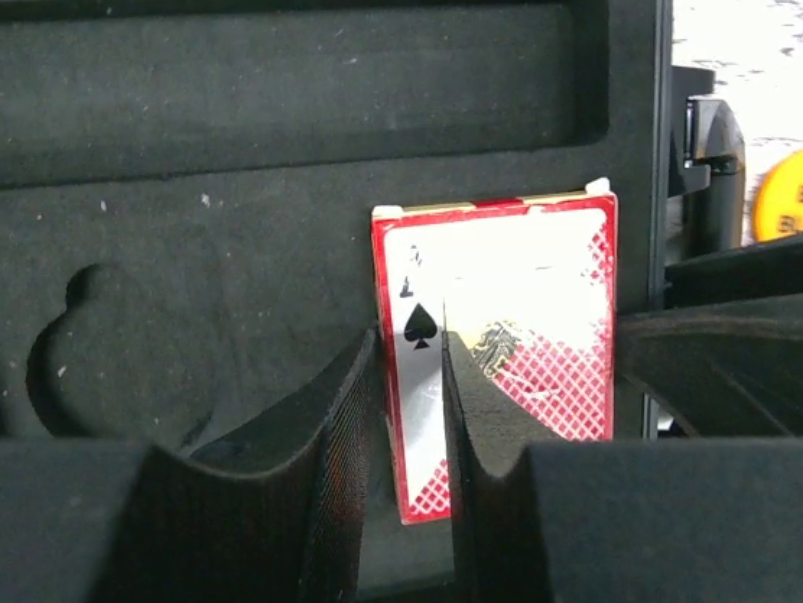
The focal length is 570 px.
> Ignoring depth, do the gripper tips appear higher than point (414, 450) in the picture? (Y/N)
Y
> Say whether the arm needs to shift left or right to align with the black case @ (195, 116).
left
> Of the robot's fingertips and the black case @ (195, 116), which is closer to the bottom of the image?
the robot's fingertips
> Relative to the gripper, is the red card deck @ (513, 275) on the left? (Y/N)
N
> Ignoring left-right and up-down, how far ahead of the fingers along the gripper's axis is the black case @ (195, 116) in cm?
5 cm
